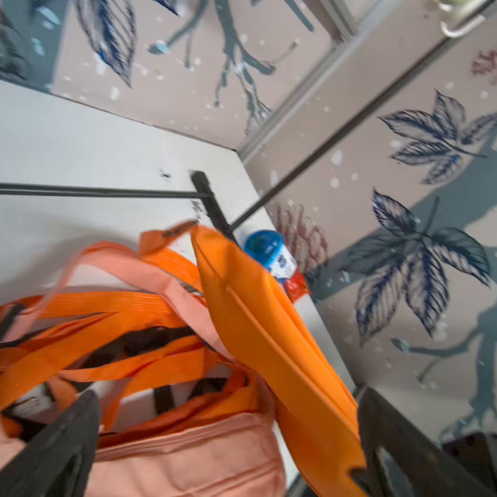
Distance of the bag located at [205, 449] from the lens? Round it.
I'd say 29 cm.
how much sideways and how much vertical for the gripper to target the bag located at [205, 449]
Round it.
Just 2 cm left and 22 cm down.
